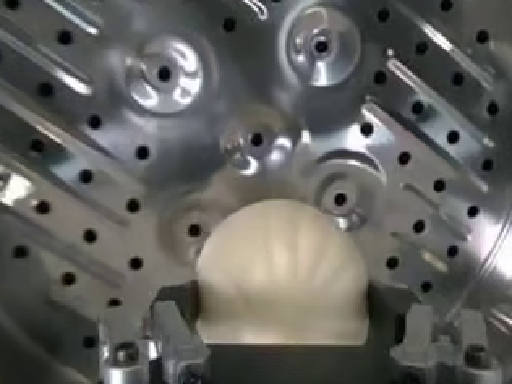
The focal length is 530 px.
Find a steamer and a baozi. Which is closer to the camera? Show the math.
Steamer: pixel (511, 64), depth ≈ 25.8 cm
Baozi: pixel (279, 274), depth ≈ 21.0 cm
Depths: 21.0 < 25.8
Closer: baozi
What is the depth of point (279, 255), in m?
0.213
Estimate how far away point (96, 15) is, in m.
0.225
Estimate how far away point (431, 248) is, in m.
0.274
